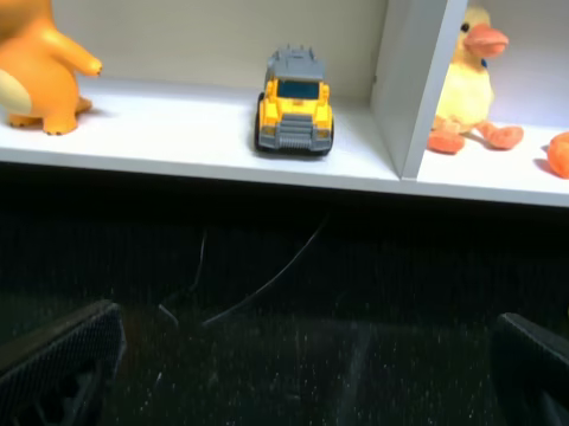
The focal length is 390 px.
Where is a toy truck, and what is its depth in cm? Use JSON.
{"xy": [295, 114], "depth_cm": 28.1}
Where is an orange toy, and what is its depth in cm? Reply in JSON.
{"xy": [34, 58], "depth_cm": 28.4}
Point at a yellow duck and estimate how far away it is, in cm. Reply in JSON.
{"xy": [466, 98], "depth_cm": 34.2}
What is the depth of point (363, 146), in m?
0.337
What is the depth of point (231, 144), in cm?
32.3
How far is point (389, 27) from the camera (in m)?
0.377
